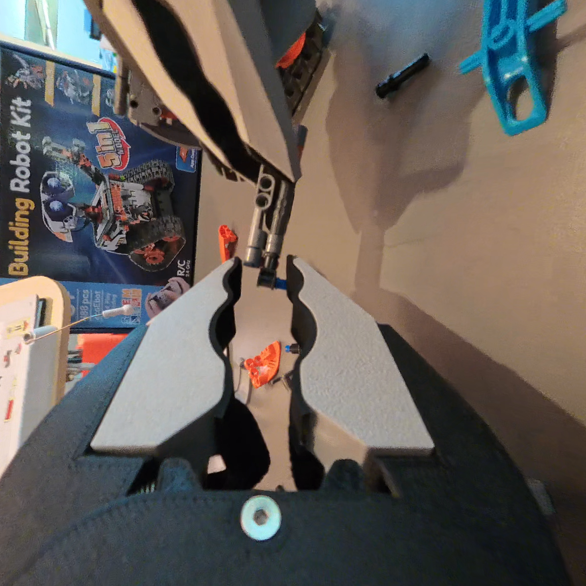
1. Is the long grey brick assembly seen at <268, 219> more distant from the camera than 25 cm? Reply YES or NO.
NO
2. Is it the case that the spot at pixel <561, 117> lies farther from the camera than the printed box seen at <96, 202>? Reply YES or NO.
NO
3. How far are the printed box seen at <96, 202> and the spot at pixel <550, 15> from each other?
Around 42.4 cm
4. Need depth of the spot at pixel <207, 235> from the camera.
Around 40.2 cm
